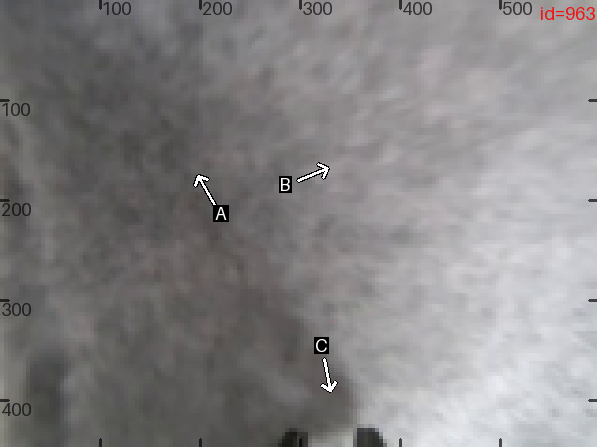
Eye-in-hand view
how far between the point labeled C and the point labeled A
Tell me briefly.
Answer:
0.057m or so.
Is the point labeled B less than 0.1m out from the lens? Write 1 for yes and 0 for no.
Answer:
1
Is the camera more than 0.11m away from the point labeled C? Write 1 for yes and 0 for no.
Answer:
0
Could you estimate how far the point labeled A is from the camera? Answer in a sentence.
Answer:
It's about 0.077m away.
